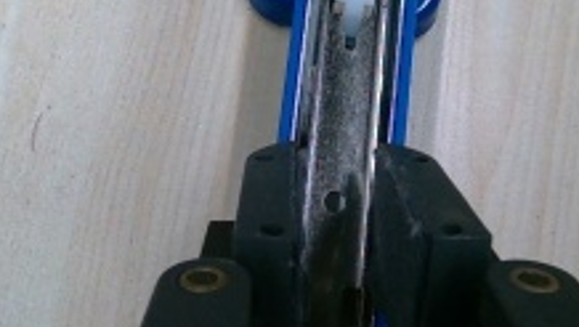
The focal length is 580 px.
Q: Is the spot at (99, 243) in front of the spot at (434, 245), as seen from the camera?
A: no
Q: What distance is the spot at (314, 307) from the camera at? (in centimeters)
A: Depth: 9.8cm.
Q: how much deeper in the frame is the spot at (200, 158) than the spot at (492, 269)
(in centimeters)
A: Looks like 6.8cm.
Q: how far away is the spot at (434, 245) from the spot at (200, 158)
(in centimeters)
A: Looks like 8.1cm.
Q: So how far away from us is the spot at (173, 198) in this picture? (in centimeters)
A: 14.1cm.
